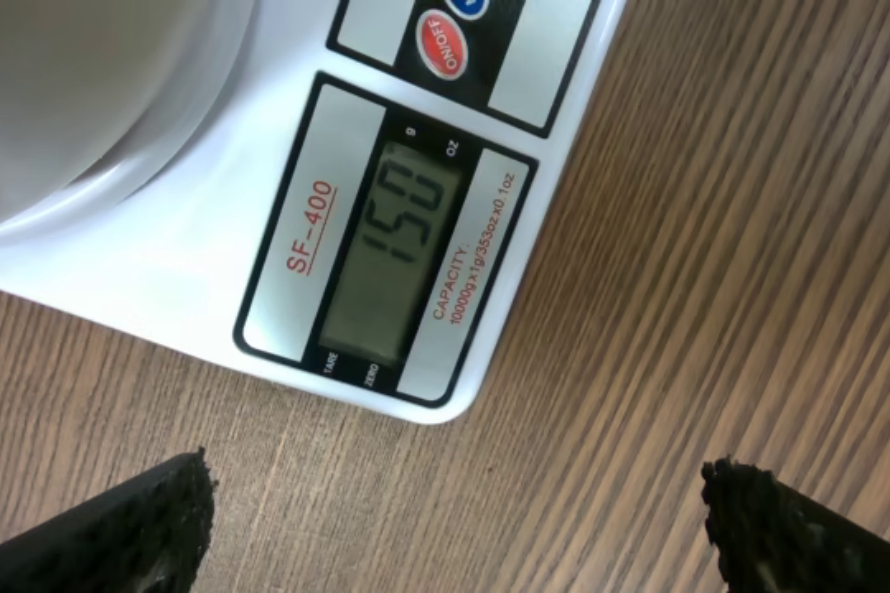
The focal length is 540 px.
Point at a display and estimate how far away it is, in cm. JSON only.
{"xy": [374, 307], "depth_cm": 13.1}
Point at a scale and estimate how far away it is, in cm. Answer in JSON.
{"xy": [312, 254], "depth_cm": 12.7}
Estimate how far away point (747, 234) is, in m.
0.152
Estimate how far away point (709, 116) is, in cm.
14.7
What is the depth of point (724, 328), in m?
0.156
